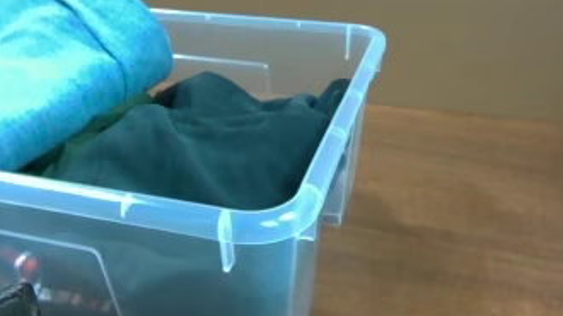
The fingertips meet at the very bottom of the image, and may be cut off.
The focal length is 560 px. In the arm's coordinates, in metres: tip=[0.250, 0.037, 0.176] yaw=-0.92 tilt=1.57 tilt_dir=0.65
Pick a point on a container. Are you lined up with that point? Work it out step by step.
Container: pixel (178, 301)
Spot straight below the gripper: below the picture
Offset right in the picture: about -0.063 m
Offset up in the picture: about 0.117 m
Picture right, in the arm's axes = (cos(yaw), sin(yaw)) = (cos(-0.92), sin(-0.92)) = (0.606, -0.796)
Picture up, in the arm's axes = (-sin(yaw), cos(yaw)) = (0.796, 0.606)
Move = offset right * picture right + offset up * picture up = -0.063 * (0.606, -0.796) + 0.117 * (0.796, 0.606) = (0.055, 0.121) m
Goal = tip + move = (0.250, 0.037) + (0.055, 0.121) = (0.305, 0.158) m
Length of the move = sqrt(0.055^2 + 0.121^2) = 0.133 m
Lined up (within 0.02 m)? 0.133 >= 0.02, so no
